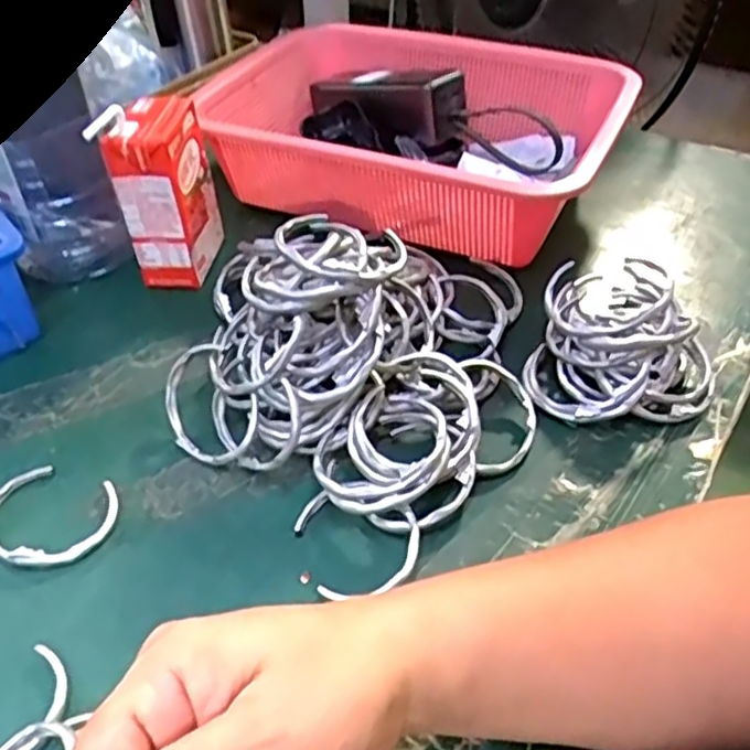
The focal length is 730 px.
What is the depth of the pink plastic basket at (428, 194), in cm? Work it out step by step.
Opposite edges: (206, 84), (596, 175)
Actual size ≈ 31.1 cm
Apparent size = √((596 - 206)² + (175 - 84)²) = 400 px
Depth = focal length · actual size / apparent size = 730 · 31.1 / 400 = 56.8 cm
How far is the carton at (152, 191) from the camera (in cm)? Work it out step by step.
Opposite edges: (139, 99), (189, 288)
Actual size ≈ 13.1 cm
Apparent size = √((189 - 139)² + (288 - 99)²) = 196 px
Depth = focal length · actual size / apparent size = 730 · 13.1 / 196 = 48.8 cm
